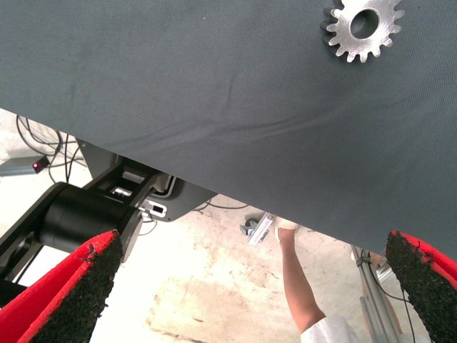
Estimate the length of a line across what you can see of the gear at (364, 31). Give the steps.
True span ≈ 4.1 cm
Edges: (328, 31), (399, 31)
Span in pixels = 399 − 328 = 71 px
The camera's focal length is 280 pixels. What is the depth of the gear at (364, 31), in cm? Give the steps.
Depth = focal length × true span ÷ span in pixels = 280 × 4.1 ÷ 71 = 16.2 cm
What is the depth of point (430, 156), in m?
0.220
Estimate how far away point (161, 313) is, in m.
2.004
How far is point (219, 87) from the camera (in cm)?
20.6
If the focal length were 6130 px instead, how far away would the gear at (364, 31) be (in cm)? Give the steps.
Depth = focal length × true span ÷ span in pixels = 6130 × 4.1 ÷ 71 = 354.0 cm
